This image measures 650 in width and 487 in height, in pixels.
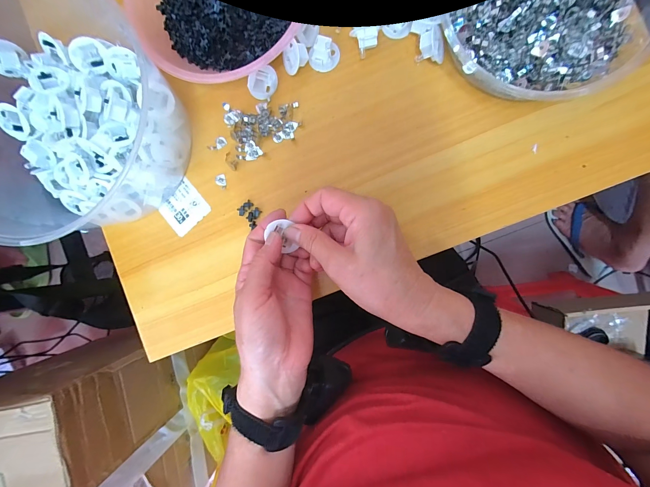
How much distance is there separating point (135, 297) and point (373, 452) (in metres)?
0.30

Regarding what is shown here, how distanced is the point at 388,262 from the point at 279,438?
16.2 centimetres

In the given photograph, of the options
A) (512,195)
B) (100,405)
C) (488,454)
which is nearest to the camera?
(488,454)

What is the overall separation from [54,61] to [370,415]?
0.46 m

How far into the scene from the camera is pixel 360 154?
29.9 centimetres

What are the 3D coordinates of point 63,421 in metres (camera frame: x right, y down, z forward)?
(-0.345, 0.235, 0.374)

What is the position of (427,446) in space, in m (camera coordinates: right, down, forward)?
(0.075, 0.149, 0.207)

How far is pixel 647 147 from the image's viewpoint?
0.27 m

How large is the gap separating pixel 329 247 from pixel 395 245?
0.159ft

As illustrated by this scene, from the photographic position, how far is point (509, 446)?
0.19 metres

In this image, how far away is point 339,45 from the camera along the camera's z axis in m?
0.30

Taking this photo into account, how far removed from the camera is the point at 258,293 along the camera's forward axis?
221mm

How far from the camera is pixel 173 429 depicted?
21.78 inches

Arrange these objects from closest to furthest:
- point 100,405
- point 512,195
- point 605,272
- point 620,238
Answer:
1. point 512,195
2. point 100,405
3. point 620,238
4. point 605,272

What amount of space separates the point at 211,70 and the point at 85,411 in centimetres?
49.2

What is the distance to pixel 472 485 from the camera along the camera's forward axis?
175 millimetres

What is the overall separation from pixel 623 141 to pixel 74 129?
0.54 meters

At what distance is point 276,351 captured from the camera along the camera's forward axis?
217mm

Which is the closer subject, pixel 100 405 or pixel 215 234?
pixel 215 234

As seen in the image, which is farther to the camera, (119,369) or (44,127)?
(119,369)

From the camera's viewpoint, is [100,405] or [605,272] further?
[605,272]

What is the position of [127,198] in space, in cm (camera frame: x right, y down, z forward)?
(-21.9, -5.0, 31.4)

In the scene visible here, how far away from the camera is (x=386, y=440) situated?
220mm
